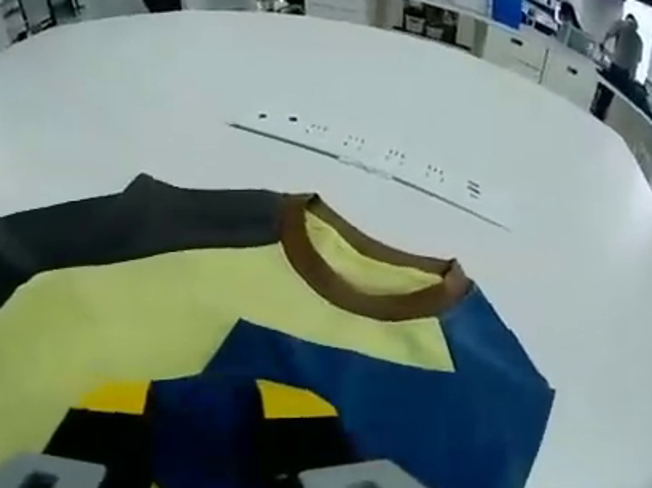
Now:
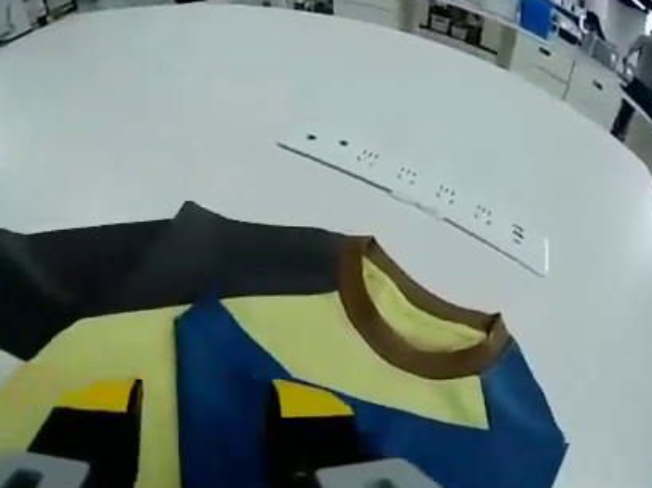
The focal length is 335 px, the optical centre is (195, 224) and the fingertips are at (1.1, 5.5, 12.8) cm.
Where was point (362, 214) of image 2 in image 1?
[308, 177]
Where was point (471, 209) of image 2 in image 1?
[421, 169]
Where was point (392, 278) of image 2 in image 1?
[337, 229]
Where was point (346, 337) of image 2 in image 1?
[291, 283]
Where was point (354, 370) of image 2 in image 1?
[300, 314]
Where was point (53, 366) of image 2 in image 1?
[11, 321]
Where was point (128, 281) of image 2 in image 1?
[84, 245]
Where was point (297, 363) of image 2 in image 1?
[244, 309]
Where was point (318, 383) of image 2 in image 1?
[264, 328]
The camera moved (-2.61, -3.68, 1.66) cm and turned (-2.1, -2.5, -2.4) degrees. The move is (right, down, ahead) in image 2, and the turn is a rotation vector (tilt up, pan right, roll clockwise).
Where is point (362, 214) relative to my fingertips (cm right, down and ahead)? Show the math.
Match in image 1: (308, 177)
Lens distortion: noticeable, but triangulation still works here
With the camera's turn undone = (308, 177) rotated by (2.1, 2.5, 2.4) degrees = (327, 169)
Shift in y = 169 - 214 = -45 px
Pixels from centre = 169 - 224 = -55 px
Depth = (focal length · move down - pixels from centre · move ahead) / shift = (335 · (-3.68) - (-55) · 1.66) / (-45) = (-1232.8 - (-91.3)) / (-45) = -1141.5 / (-45) = 25.4 cm
Right of the camera ≈ 13.9 cm
Down from the camera ≈ -0.8 cm
Offset = (right, down, depth) - fingertips = (13.9, -0.8, 25.4) - (1.1, 5.5, 12.8) = (12.8, -6.3, 12.6) cm
Between the fingers? no
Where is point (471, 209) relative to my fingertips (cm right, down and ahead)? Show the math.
Match in image 1: (421, 169)
Lens distortion: too large to triangulate
Depth by eye ≈ 22.8 cm
Right of the camera ≈ 24.9 cm
Down from the camera ≈ -1.3 cm
Offset = (right, down, depth) - fingertips = (24.9, -1.3, 22.8) - (1.1, 5.5, 12.8) = (23.8, -6.8, 10.0) cm
Between the fingers? no
